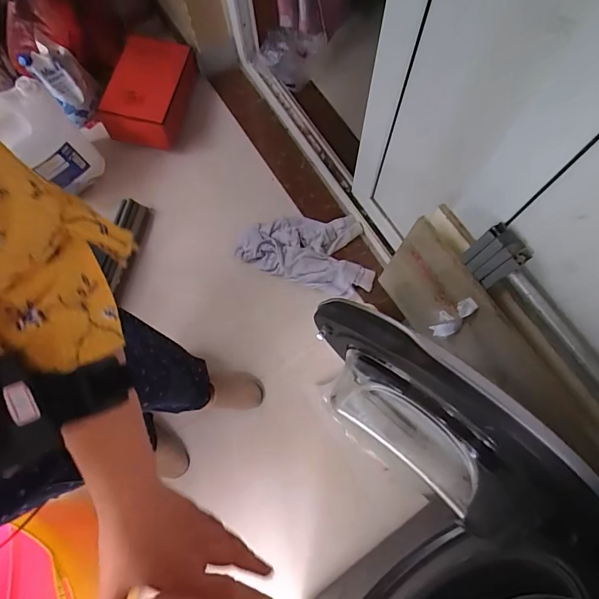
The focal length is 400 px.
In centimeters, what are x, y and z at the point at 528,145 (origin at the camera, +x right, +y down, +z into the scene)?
(28.5, -19.2, 50.4)

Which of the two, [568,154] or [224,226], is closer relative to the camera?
[568,154]

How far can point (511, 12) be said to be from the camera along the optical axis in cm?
67.5

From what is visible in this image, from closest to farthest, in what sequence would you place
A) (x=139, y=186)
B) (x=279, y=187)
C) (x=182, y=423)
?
(x=182, y=423), (x=279, y=187), (x=139, y=186)

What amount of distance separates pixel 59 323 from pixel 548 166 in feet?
1.882

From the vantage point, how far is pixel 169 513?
1.081ft

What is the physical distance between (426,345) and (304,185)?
1.097 metres

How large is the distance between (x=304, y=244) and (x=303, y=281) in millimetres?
124

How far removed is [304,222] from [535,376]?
0.798 meters

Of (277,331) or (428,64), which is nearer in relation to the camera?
(428,64)

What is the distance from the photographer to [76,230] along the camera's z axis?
0.895 ft

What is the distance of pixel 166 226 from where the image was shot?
1.669m

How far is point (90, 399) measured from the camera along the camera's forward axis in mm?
285

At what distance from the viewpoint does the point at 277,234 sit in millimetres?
1274

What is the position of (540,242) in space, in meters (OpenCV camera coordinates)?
(0.336, -0.079, 0.562)

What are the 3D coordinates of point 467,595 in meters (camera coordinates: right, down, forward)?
(0.302, 0.533, 0.727)

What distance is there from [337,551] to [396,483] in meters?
0.253

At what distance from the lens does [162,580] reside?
1.031ft

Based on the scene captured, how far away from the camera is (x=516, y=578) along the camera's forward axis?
2.250 feet

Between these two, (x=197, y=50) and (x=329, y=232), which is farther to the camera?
(x=197, y=50)

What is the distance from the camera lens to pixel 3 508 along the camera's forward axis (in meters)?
0.490

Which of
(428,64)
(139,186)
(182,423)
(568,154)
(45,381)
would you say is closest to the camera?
(45,381)

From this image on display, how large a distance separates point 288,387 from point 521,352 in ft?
2.085
